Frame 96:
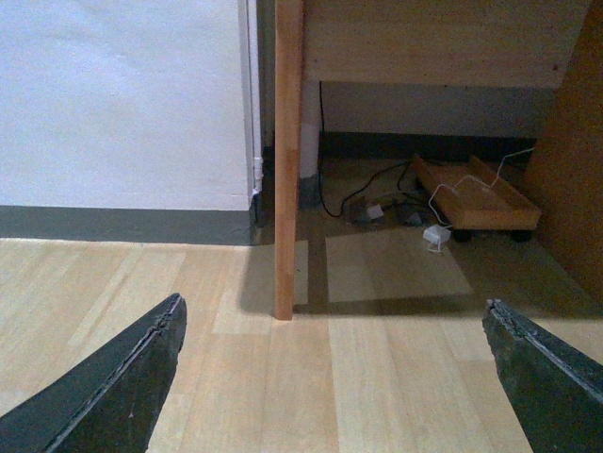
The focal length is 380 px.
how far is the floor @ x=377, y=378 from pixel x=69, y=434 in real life Roughly 27.7in.
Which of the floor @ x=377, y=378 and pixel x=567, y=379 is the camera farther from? The floor @ x=377, y=378.
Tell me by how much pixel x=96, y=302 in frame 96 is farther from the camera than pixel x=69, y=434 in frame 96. Roughly 31.5in.
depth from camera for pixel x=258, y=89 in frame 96 Roughly 35.2in.
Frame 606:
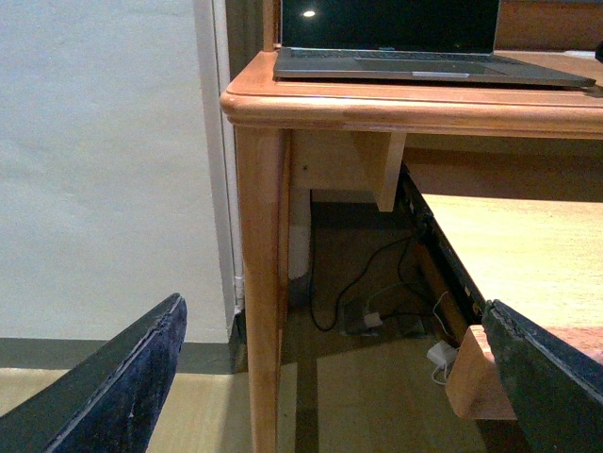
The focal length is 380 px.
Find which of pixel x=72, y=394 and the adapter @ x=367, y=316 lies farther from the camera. The adapter @ x=367, y=316.
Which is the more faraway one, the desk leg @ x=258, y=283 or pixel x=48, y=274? Pixel x=48, y=274.
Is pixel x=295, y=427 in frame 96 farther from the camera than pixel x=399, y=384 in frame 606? No.
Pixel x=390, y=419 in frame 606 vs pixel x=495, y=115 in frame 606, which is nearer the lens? Pixel x=495, y=115 in frame 606.
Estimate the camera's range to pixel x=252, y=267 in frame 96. Roughly 38.8in.
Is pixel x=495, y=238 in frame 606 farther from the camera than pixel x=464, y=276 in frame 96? No.
